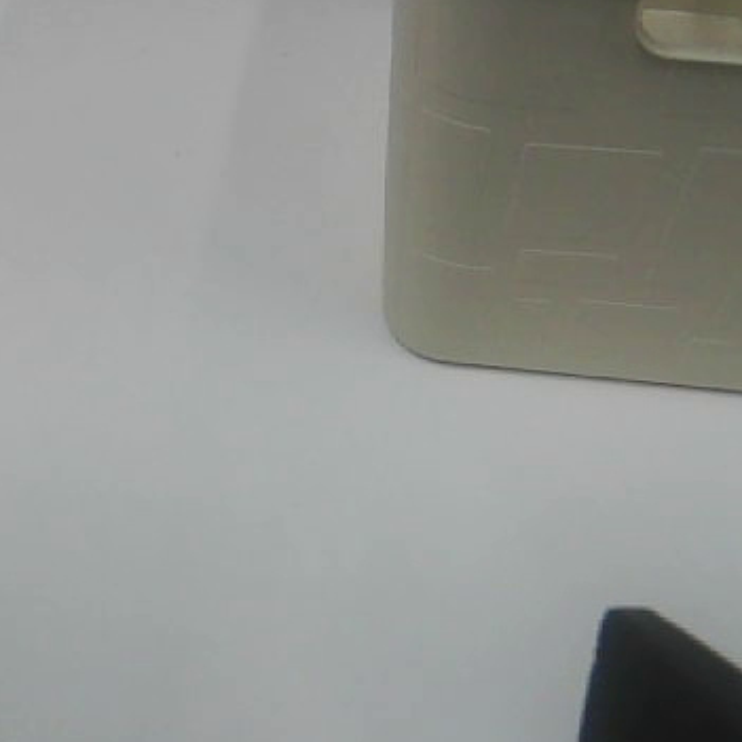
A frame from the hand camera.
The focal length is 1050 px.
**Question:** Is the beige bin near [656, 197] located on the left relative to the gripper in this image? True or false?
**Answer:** False

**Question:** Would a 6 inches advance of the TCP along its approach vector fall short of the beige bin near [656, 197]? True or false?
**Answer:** True

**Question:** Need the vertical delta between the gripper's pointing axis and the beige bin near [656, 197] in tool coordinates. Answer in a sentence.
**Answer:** You need 0.4 inches up.

